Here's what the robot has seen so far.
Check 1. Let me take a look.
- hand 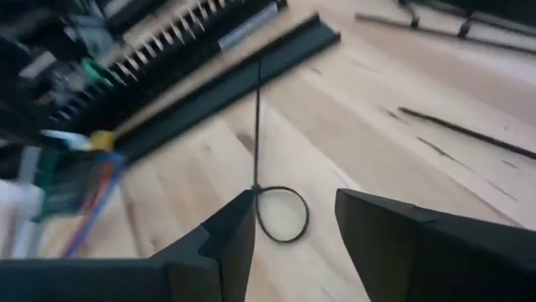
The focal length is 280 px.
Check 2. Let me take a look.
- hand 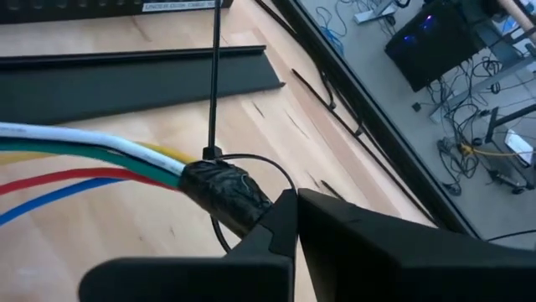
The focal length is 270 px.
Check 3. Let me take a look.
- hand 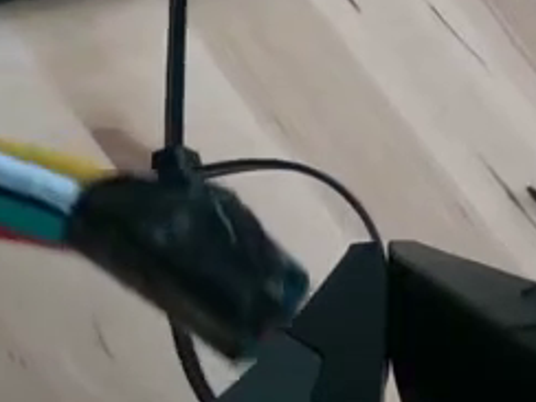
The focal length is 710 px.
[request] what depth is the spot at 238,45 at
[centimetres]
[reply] about 22.2 centimetres
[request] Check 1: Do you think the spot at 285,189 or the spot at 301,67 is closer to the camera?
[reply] the spot at 285,189
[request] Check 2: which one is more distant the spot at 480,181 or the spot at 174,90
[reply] the spot at 480,181
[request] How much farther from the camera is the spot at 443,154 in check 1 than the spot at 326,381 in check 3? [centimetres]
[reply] 12.0 centimetres
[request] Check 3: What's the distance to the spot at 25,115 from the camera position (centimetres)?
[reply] about 19.5 centimetres
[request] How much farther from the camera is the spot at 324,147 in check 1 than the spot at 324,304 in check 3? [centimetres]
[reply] 14.0 centimetres
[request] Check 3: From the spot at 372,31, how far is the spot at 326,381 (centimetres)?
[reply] about 19.3 centimetres
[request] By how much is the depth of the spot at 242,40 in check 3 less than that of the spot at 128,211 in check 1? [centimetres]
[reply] 4.7 centimetres
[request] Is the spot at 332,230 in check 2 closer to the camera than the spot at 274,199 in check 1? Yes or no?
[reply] yes
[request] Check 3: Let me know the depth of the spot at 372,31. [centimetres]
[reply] about 24.0 centimetres
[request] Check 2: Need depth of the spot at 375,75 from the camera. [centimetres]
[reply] about 202.7 centimetres
